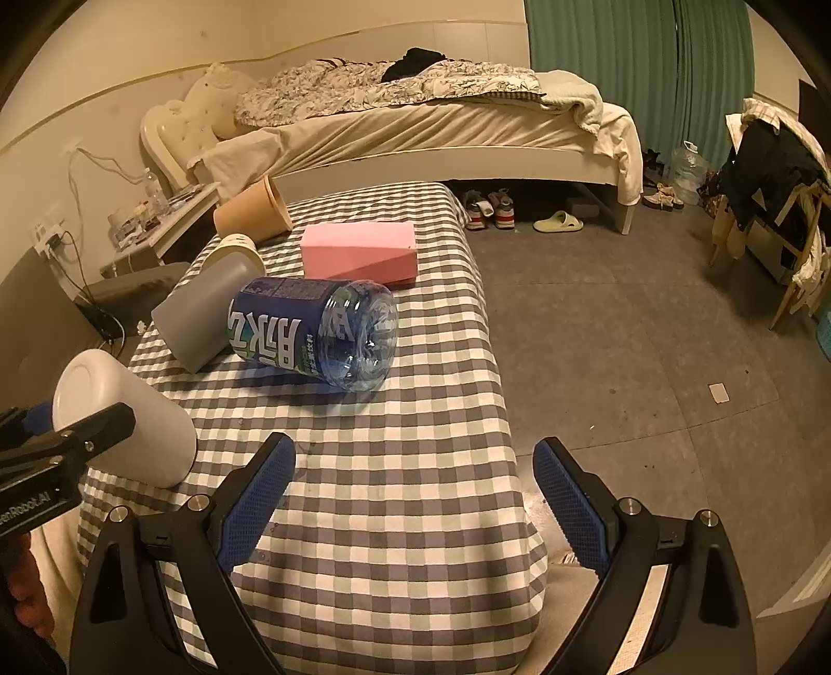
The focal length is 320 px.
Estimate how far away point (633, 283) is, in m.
1.004
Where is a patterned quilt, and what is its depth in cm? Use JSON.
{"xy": [321, 88], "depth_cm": 125.7}
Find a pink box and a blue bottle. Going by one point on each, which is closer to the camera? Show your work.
Pink box: at (379, 252), depth ≈ 25.1 cm
Blue bottle: at (333, 331), depth ≈ 17.6 cm
Depths: 17.6 < 25.1
Closer: blue bottle
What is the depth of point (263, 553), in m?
0.145
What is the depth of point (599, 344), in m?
0.849
